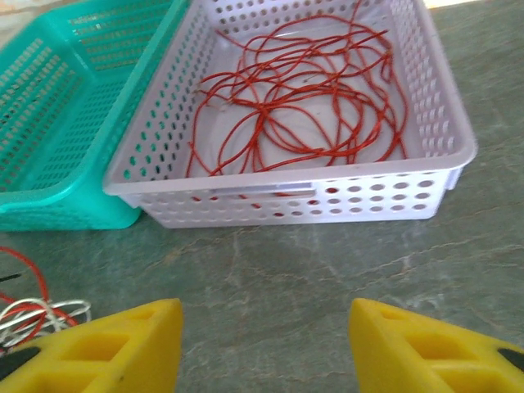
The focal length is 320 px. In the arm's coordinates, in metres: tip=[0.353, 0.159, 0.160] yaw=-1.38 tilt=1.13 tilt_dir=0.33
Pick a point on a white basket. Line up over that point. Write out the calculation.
White basket: pixel (397, 188)
Going straight down, the gripper lands at: (328, 380)
Offset right in the image ~ 0.063 m
Offset up in the image ~ 0.101 m
Image right, in the arm's axes = (cos(yaw), sin(yaw)) = (cos(-1.38), sin(-1.38)) = (0.190, -0.982)
Image up, in the arm's axes = (-sin(yaw), cos(yaw)) = (0.982, 0.190)
Move = offset right * image right + offset up * image up = 0.063 * (0.190, -0.982) + 0.101 * (0.982, 0.190) = (0.111, -0.043) m
Goal = tip + move = (0.353, 0.159) + (0.111, -0.043) = (0.464, 0.116) m
Length of the move = sqrt(0.111**2 + (-0.043)**2) = 0.119 m
Already lined up (within 0.02 m)? 0.119 >= 0.02, so no
